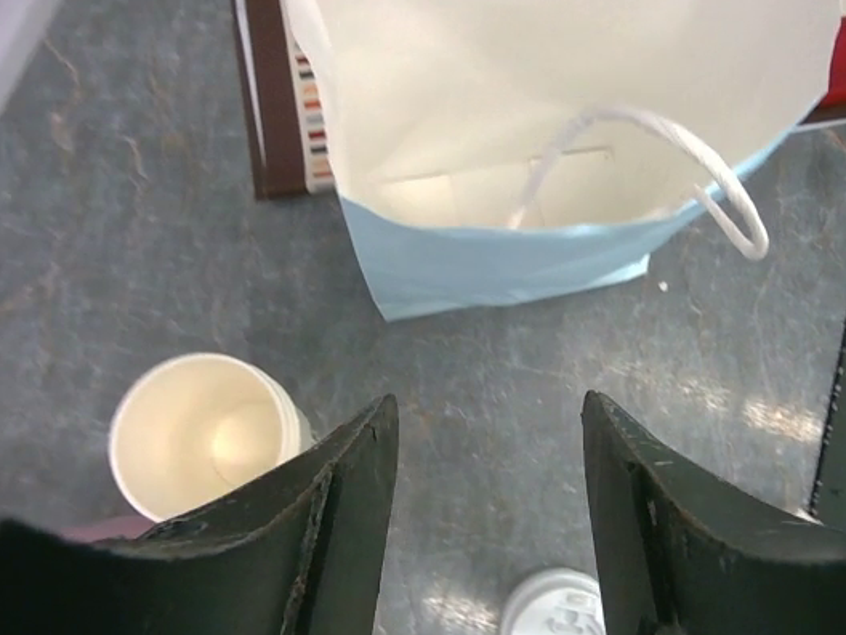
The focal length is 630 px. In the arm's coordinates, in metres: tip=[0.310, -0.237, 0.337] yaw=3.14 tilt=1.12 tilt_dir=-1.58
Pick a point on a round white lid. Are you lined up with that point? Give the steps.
Round white lid: at (553, 621)
Going straight down, the gripper lands at: (493, 460)
Error right in the picture ≈ 0.040 m
Error up in the picture ≈ -0.110 m
Picture right, in the arm's axes = (cos(yaw), sin(yaw)) = (cos(3.14), sin(3.14)) = (-1.000, 0.002)
Picture up, in the arm's axes = (-sin(yaw), cos(yaw)) = (-0.002, -1.000)
Move = error right × picture right + error up × picture up = 0.040 × (-1.000, 0.002) + (-0.110) × (-0.002, -1.000) = (-0.040, 0.110) m
Target = tip + move = (0.310, -0.237) + (-0.040, 0.110) = (0.270, -0.127) m
Distance to move = √((-0.040)² + 0.110²) = 0.117 m
Lined up (within 0.02 m)? 0.117 ≥ 0.02, so no
